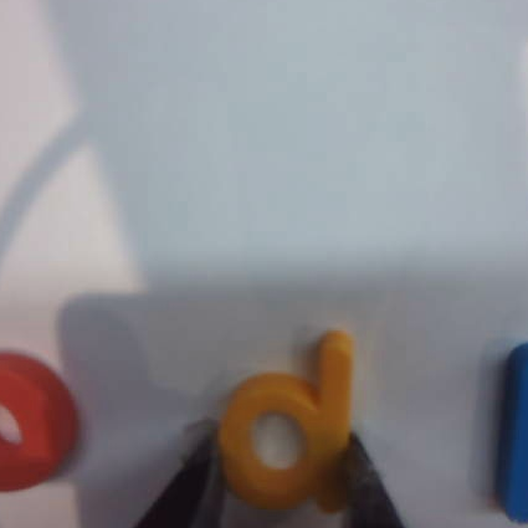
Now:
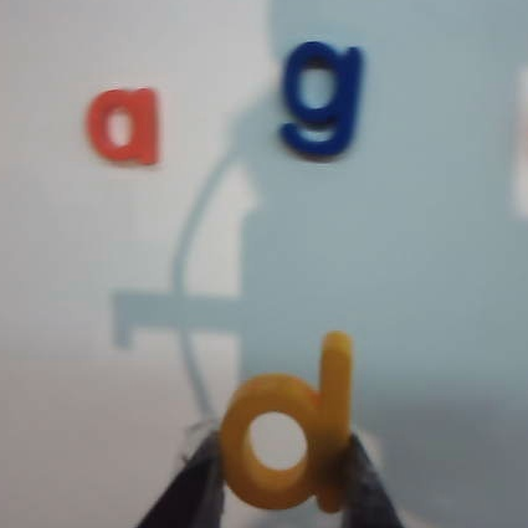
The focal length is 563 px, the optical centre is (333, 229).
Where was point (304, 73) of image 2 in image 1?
out of view
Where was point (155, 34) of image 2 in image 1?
out of view
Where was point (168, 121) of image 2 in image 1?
out of view
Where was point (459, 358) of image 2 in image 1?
out of view
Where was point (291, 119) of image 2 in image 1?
out of view
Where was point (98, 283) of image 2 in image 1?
out of view
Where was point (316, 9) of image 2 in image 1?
out of view
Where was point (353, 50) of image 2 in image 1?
out of view
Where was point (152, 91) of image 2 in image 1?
out of view
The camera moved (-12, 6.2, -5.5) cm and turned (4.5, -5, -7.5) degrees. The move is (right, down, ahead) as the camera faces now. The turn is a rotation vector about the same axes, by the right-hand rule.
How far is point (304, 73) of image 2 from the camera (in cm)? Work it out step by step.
Match in image 1: out of view, so can't triangulate
Depth ≈ 16.4 cm
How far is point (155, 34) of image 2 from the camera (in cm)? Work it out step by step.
Match in image 1: out of view, so can't triangulate
Depth ≈ 16.9 cm
